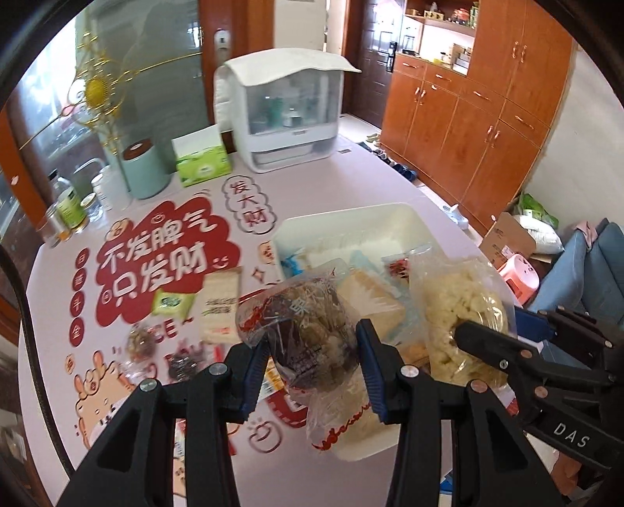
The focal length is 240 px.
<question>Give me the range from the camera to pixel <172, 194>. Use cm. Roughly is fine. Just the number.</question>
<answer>51</answer>
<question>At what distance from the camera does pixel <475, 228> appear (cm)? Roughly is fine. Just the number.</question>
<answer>156</answer>
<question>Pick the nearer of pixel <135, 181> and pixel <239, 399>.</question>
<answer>pixel <239, 399></answer>
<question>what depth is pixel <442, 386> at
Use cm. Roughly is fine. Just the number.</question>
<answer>6</answer>
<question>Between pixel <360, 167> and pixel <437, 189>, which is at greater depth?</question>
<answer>pixel <437, 189></answer>
